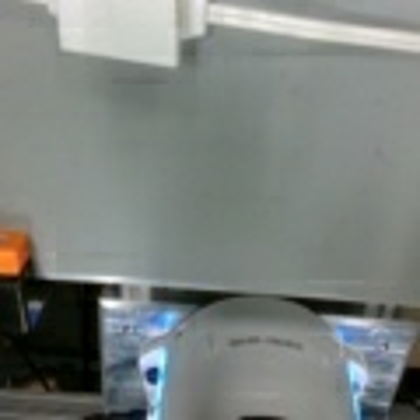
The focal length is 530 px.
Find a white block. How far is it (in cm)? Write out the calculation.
Pixel: (138, 29)
Edge pixels: (61, 33), (176, 33)
Apparent span = 176 − 61 = 115 px
Actual span ≈ 4.1 cm
Distance from the camera = focal length × actual span / apparent span = 530 × 4.1 / 115 = 18.9 cm
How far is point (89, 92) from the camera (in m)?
0.223
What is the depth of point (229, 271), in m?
0.270
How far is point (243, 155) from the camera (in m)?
0.236
